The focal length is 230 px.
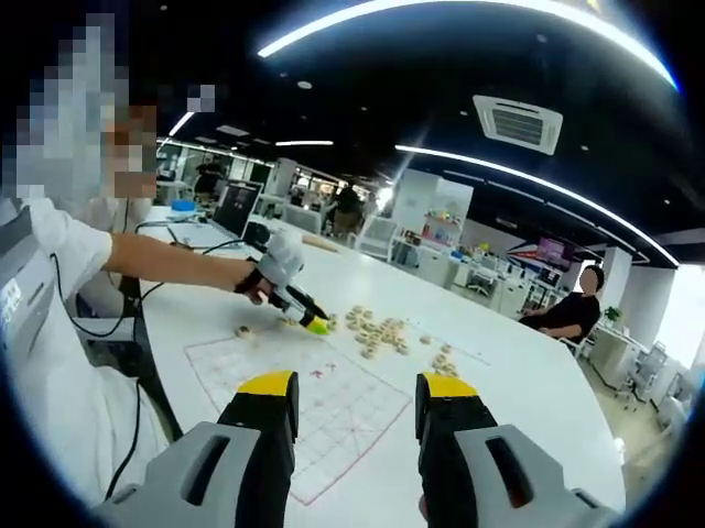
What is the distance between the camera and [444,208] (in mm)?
4066

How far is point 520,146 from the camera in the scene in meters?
2.270

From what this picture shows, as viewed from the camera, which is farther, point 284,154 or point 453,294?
point 284,154

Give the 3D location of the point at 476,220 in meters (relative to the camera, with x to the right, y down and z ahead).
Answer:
(2.822, -1.087, 4.906)

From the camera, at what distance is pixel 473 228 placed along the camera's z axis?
4949mm

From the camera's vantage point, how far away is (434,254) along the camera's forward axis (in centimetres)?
334.9

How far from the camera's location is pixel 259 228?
929mm

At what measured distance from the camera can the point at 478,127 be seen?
2324 millimetres

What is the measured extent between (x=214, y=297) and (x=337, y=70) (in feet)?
9.391

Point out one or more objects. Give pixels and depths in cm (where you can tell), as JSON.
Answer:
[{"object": "chessboard", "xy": [320, 413], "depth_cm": 26.3}, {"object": "seated person", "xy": [567, 308]}]

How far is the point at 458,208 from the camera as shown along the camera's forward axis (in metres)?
3.946

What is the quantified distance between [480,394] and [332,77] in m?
3.256

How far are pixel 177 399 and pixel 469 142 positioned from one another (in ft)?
12.983

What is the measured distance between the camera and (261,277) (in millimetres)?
384

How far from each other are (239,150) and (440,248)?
549.2cm

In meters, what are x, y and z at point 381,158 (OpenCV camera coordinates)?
(0.562, -2.437, 4.846)

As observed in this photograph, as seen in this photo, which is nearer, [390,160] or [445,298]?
[445,298]

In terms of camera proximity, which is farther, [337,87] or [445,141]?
[445,141]
